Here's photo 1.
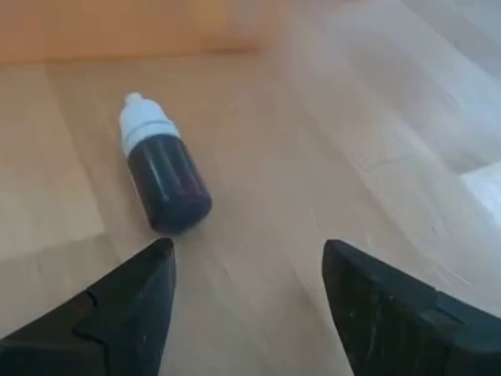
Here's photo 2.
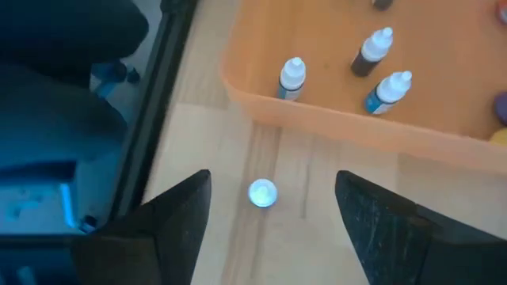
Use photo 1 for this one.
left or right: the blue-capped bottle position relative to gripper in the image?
Left

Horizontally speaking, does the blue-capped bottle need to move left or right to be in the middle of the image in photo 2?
Left

